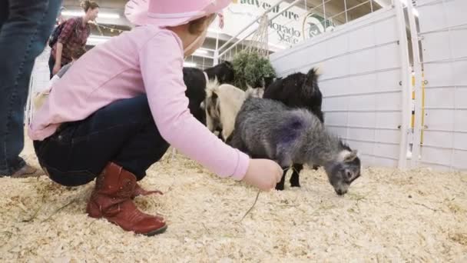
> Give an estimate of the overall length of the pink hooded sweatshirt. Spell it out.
forty-two centimetres
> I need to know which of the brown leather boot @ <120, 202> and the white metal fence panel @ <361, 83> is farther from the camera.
the white metal fence panel
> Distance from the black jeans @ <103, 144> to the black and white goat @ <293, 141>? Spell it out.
seventy-four centimetres
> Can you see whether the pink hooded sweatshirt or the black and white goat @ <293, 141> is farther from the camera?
the black and white goat
